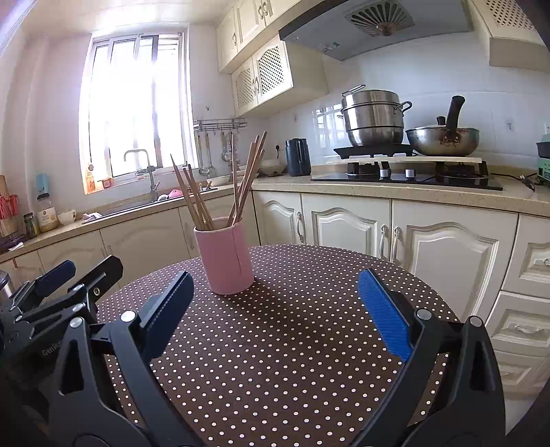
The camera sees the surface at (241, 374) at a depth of 168 mm.
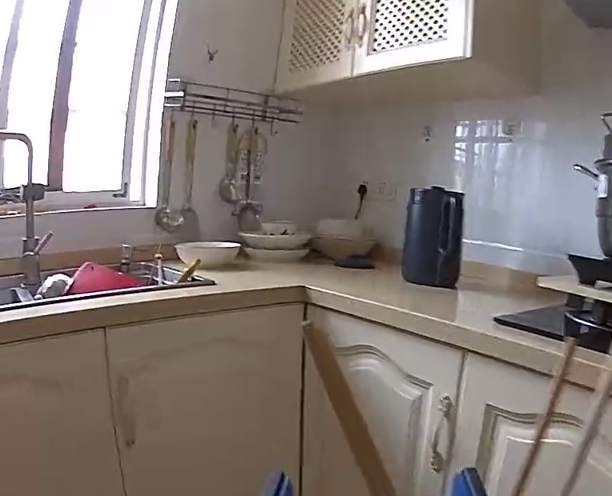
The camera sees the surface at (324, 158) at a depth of 1761 mm.
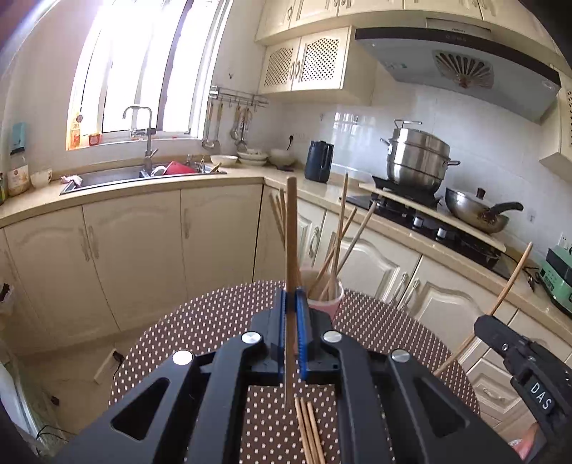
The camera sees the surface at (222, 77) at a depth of 1174 mm.
